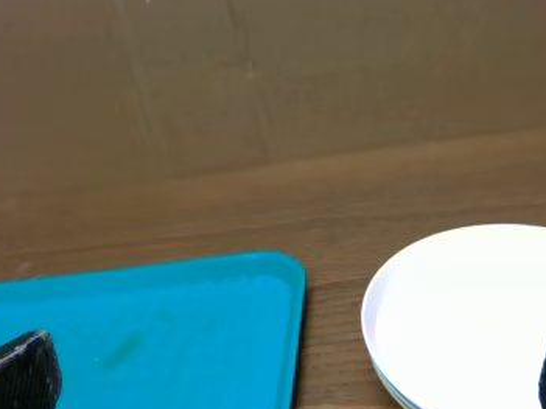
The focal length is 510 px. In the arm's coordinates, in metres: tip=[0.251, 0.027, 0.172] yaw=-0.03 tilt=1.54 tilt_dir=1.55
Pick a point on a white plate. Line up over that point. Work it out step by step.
White plate: pixel (535, 316)
Spot straight below the gripper: below the picture
Offset right in the picture ≈ 0.119 m
Offset up in the picture ≈ 0.183 m
Picture right, in the arm's axes = (cos(yaw), sin(yaw)) = (cos(-0.03), sin(-0.03)) = (1.000, -0.030)
Picture up, in the arm's axes = (-sin(yaw), cos(yaw)) = (0.030, 1.000)
Move = offset right * picture right + offset up * picture up = 0.119 * (1.000, -0.030) + 0.183 * (0.030, 1.000) = (0.124, 0.179) m
New position = tip + move = (0.251, 0.027) + (0.124, 0.179) = (0.375, 0.206) m
Length of the move = sqrt(0.124^2 + 0.179^2) = 0.218 m
Lined up already (within 0.02 m)? 0.218 >= 0.02, so no
